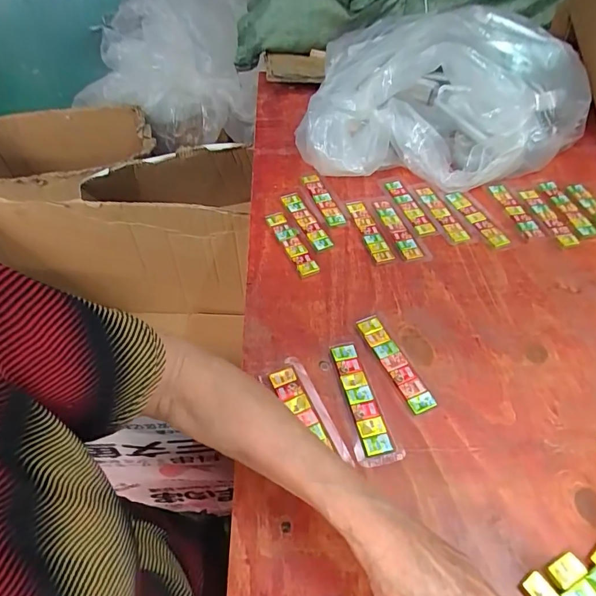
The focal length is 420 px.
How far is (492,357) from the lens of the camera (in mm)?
461

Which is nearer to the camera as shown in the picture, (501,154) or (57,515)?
(57,515)

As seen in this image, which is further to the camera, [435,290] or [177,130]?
[177,130]

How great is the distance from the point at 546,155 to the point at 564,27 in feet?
1.483

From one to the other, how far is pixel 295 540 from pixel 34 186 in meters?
1.309

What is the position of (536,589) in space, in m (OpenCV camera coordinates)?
(0.183, 0.224, 0.323)

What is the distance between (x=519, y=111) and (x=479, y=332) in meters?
0.323

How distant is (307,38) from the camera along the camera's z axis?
39.88 inches

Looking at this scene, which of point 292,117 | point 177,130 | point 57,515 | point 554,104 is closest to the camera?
point 57,515

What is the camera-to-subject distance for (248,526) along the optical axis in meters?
0.356

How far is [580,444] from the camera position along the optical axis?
40.1 centimetres

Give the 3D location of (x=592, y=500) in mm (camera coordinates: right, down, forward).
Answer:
(258, 178, 369)

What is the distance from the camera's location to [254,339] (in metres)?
0.482

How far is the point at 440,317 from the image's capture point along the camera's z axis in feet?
1.622

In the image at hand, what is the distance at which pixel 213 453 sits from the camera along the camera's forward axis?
616 millimetres

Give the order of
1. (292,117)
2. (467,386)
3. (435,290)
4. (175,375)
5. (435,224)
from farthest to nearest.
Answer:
(292,117) → (435,224) → (435,290) → (467,386) → (175,375)

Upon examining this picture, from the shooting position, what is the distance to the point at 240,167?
1143 mm

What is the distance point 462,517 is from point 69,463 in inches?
12.36

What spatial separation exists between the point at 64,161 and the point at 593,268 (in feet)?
5.502

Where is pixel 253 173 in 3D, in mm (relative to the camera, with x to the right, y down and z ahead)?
(-74, -207, 700)

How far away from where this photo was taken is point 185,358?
33.4 cm

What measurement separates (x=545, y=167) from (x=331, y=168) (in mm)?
361

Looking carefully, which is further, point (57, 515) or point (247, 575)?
point (247, 575)
